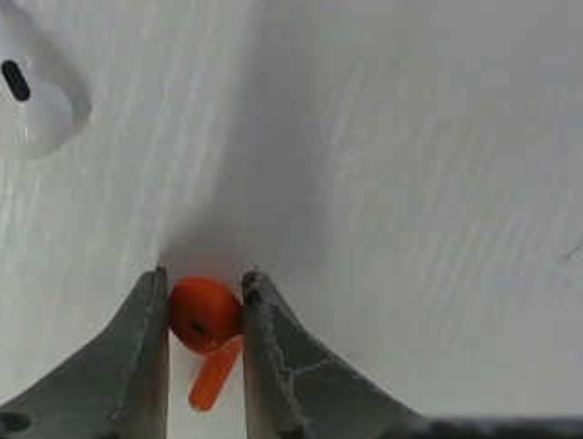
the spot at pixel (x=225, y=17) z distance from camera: 5.4 inches.
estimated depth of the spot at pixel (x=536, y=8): 5.6 inches.
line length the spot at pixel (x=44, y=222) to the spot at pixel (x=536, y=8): 4.2 inches.
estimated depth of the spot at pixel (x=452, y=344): 6.5 inches.
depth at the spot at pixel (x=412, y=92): 5.7 inches.
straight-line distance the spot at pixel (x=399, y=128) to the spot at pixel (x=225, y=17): 1.6 inches.
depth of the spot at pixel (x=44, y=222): 5.7 inches.
